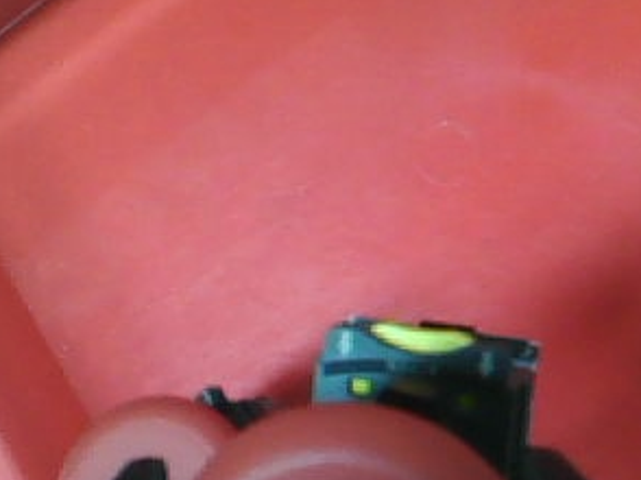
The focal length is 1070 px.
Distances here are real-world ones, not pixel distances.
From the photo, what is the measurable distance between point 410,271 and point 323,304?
0.023 m

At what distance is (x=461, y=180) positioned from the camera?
263mm

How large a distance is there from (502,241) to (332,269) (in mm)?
42

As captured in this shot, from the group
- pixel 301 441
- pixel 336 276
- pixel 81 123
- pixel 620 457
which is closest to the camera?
pixel 301 441

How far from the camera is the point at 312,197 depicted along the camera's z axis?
27.2cm

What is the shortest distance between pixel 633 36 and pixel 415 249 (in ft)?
0.241

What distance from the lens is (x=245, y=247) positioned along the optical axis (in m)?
0.274

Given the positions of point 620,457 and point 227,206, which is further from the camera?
point 227,206

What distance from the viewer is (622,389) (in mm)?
243

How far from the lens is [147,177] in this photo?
0.936 ft

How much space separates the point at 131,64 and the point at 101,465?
0.135 meters

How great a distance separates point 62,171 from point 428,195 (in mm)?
101

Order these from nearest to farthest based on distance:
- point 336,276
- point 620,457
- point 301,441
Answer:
point 301,441 → point 620,457 → point 336,276

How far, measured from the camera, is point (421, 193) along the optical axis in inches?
10.41

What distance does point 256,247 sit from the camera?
27.3 cm

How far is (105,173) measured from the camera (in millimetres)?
289

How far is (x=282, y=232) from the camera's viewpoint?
27.2 cm

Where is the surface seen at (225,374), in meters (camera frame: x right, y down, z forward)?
(-0.024, 0.034, 0.268)

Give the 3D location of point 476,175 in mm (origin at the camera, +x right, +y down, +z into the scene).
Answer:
(38, -16, 262)

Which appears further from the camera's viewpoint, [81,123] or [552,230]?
[81,123]

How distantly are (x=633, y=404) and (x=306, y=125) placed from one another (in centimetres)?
10.6

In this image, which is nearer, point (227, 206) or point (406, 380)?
point (406, 380)

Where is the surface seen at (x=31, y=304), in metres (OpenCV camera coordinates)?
(-0.077, 0.017, 0.286)
